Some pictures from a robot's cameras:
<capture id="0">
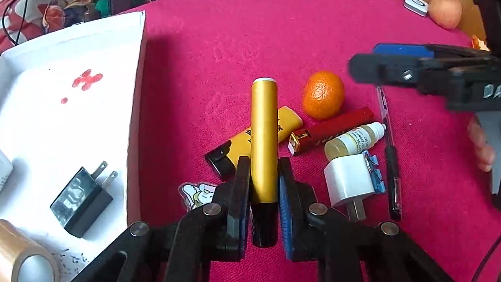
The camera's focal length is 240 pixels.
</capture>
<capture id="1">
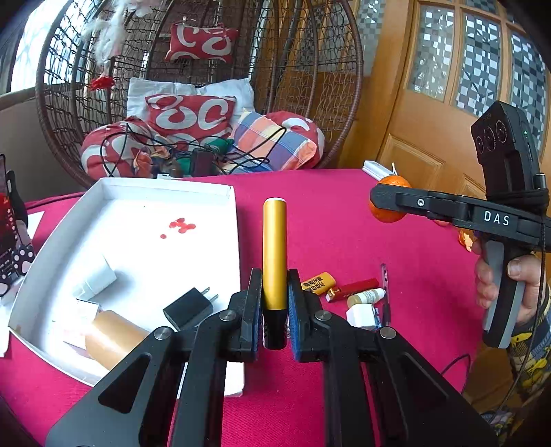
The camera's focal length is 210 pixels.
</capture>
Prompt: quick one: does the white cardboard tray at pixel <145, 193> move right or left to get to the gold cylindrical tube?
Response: Right.

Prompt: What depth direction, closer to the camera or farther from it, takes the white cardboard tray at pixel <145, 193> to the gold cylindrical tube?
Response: Closer.

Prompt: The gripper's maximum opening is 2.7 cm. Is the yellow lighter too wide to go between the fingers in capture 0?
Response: No.

